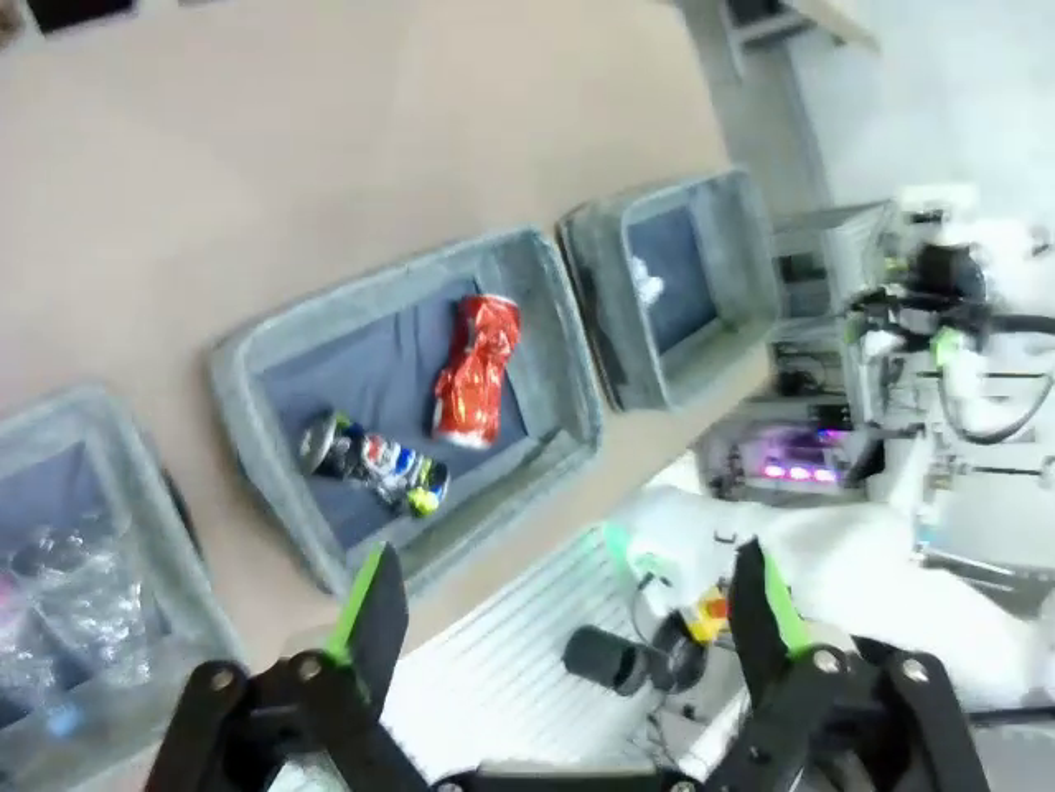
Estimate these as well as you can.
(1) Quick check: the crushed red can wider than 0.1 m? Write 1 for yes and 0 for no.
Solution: 0
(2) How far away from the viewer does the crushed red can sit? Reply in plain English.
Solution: Looking through the camera, the crushed red can is about 0.478 m away.
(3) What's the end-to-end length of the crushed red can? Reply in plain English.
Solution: A ruler laid along the crushed red can would read about 0.123 m.
